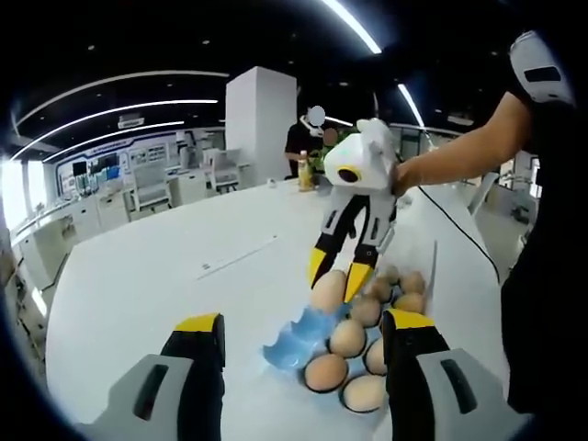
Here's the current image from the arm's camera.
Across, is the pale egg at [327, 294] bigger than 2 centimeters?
yes
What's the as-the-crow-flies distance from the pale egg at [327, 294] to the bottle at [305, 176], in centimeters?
83.8 centimeters
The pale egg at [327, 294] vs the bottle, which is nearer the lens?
the pale egg
